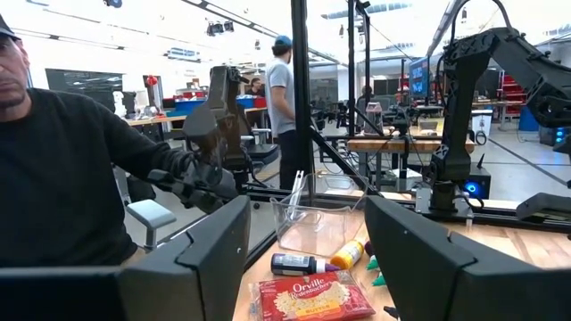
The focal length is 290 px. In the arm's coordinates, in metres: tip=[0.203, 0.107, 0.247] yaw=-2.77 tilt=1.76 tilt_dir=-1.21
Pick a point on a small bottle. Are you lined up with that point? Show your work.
Small bottle: pixel (290, 264)
Where the gripper would land, going straight down: below the picture
Offset right in the picture ≈ -0.015 m
Offset up in the picture ≈ 0.366 m
Picture right, in the arm's axes = (cos(yaw), sin(yaw)) = (cos(-2.77), sin(-2.77)) = (-0.932, -0.363)
Picture up, in the arm's axes = (-sin(yaw), cos(yaw)) = (0.363, -0.932)
Move = offset right × picture right + offset up × picture up = -0.015 × (-0.932, -0.363) + 0.366 × (0.363, -0.932) = (0.147, -0.336) m
Goal = tip + move = (0.203, 0.107) + (0.147, -0.336) = (0.350, -0.229) m
Distance to move = √(0.147² + (-0.336)²) = 0.367 m
Lined up (within 0.02 m)? 0.367 ≥ 0.02, so no
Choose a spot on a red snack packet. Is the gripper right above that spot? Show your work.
Red snack packet: pixel (318, 297)
Where the gripper would land, going straight down: below the picture
Offset right in the picture ≈ 0.025 m
Offset up in the picture ≈ 0.294 m
Picture right, in the arm's axes = (cos(yaw), sin(yaw)) = (cos(-2.77), sin(-2.77)) = (-0.932, -0.363)
Picture up, in the arm's axes = (-sin(yaw), cos(yaw)) = (0.363, -0.932)
Move = offset right × picture right + offset up × picture up = 0.025 × (-0.932, -0.363) + 0.294 × (0.363, -0.932) = (0.083, -0.283) m
Goal = tip + move = (0.203, 0.107) + (0.083, -0.283) = (0.286, -0.176) m
Distance to move = √(0.083² + (-0.283)²) = 0.295 m
Lined up (within 0.02 m)? 0.295 ≥ 0.02, so no
